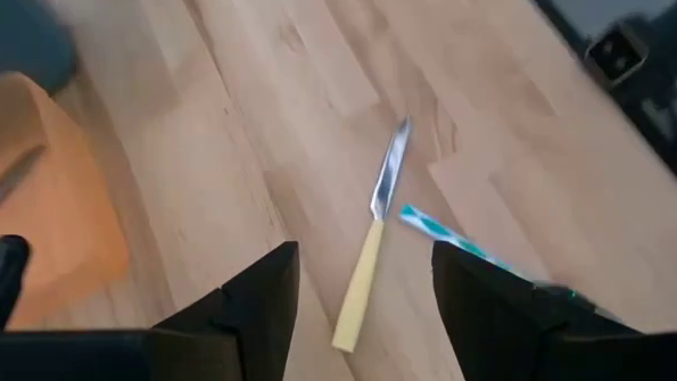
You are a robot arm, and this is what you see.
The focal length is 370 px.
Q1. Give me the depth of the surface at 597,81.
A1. Maybe 14.2 in.

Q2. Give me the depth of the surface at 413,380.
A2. Maybe 11.3 in.

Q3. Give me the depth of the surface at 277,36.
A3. Maybe 15.3 in.

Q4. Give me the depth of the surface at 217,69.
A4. Maybe 14.9 in.

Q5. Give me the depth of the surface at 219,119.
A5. Maybe 14.2 in.

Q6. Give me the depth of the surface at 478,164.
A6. Maybe 13.4 in.

